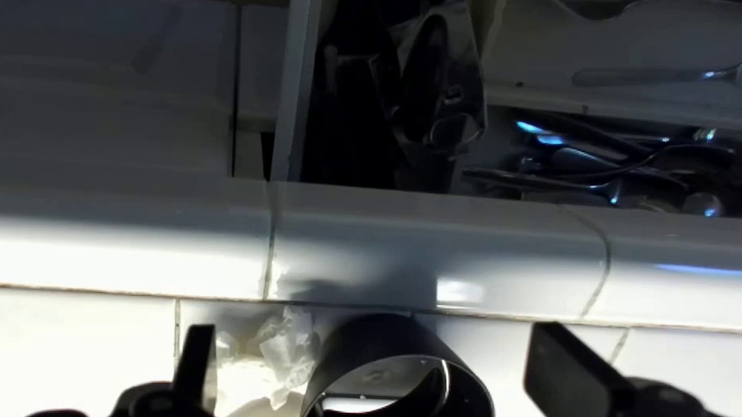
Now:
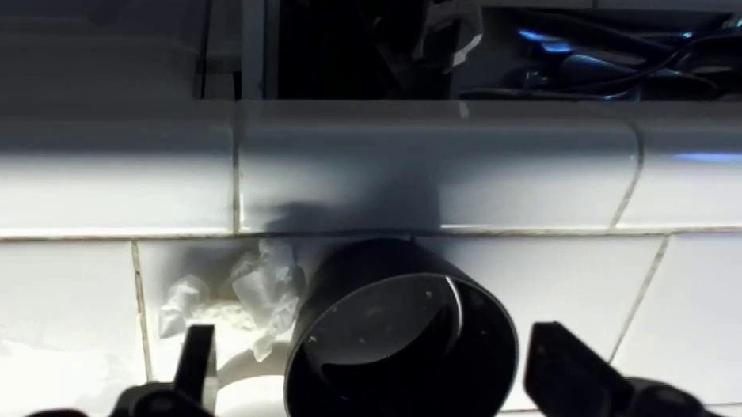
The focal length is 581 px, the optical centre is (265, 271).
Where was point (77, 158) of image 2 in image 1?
[140, 230]
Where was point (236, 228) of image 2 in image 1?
[265, 295]
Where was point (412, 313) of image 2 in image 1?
[407, 375]
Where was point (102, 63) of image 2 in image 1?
[148, 122]
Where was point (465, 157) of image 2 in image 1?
[462, 252]
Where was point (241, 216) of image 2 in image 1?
[271, 286]
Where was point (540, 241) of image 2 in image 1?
[520, 325]
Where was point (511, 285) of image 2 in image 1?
[492, 360]
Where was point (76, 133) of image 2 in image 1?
[141, 209]
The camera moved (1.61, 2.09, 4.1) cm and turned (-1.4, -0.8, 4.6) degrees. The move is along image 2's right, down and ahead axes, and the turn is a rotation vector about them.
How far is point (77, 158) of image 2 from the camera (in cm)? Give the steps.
Match in image 1: (140, 230)
Lens distortion: small
Without the rotation = (140, 230) rotated by (1.4, 0.8, -4.6) degrees = (145, 226)
Shift in x = 145 − 77 = 68 px
Pixels from centre = 145 − 265 = -120 px
Depth = (focal length × move right − pixels from centre × move ahead) ÷ shift = (581 × 1.61 − (-120) × 4.1) ÷ 68 = (935.41 − (-492)) ÷ 68 = 1427.41 ÷ 68 = 21.0 cm
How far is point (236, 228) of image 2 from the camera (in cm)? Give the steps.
Match in image 1: (265, 295)
Lens distortion: small
Without the rotation = (265, 295) rotated by (1.4, 0.8, -4.6) degrees = (274, 280)
Shift in y = 280 − 228 = 52 px
Pixels from centre = 280 − 271 = 9 px
Depth = (focal length × move down − pixels from centre × move ahead) ÷ shift = (581 × 2.09 − 9 × 4.1) ÷ 52 = (1214.29 − 36.9) ÷ 52 = 1177.39 ÷ 52 = 22.6 cm
